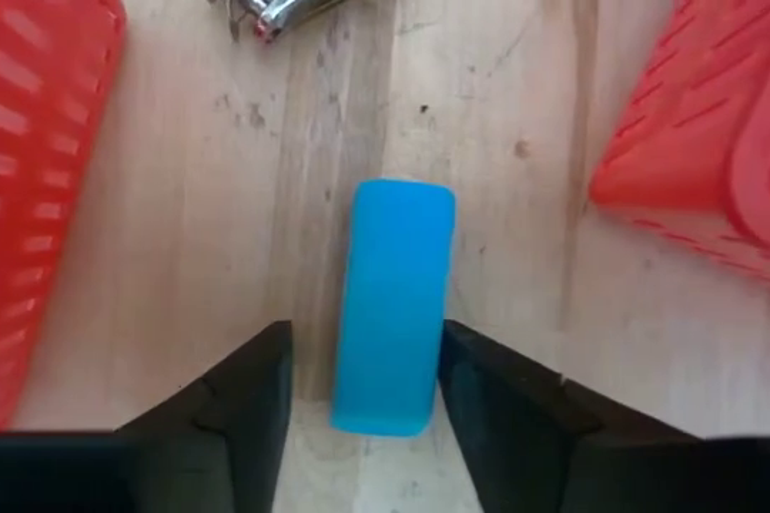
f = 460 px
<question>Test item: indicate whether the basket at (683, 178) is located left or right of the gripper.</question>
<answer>Should be right.</answer>
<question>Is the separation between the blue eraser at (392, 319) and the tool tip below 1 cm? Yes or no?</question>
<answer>No.</answer>
